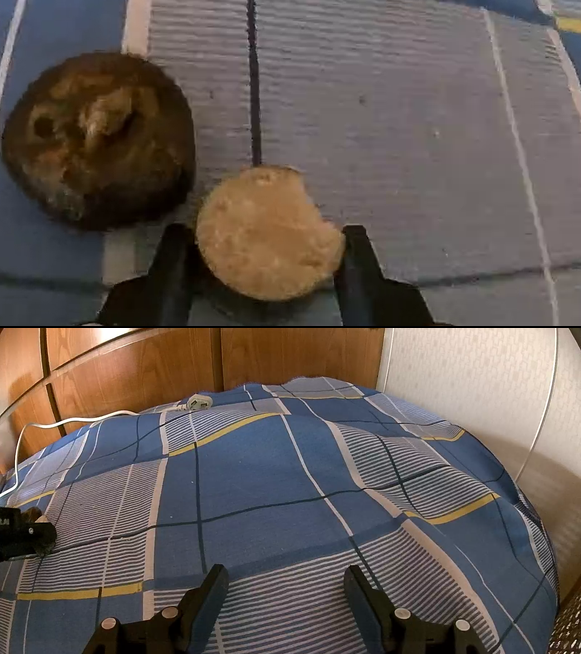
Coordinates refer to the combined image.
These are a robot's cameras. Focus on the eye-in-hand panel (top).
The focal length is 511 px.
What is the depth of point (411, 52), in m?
0.17
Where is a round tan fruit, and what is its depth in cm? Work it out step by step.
Location: (266, 232)
Endpoints: (222, 177), (308, 297)
Size in the image = √((308 − 222)² + (297 − 177)²) = 148 px
Actual size ≈ 3.2 cm
Distance from the camera = focal length × actual size ÷ size in the image = 511 × 3.2 ÷ 148 = 11.0 cm
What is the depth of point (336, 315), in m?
0.12
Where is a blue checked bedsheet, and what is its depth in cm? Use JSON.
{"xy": [351, 43], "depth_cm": 16.5}
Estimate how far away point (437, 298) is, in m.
0.13
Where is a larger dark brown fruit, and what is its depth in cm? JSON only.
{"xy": [98, 155], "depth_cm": 10.7}
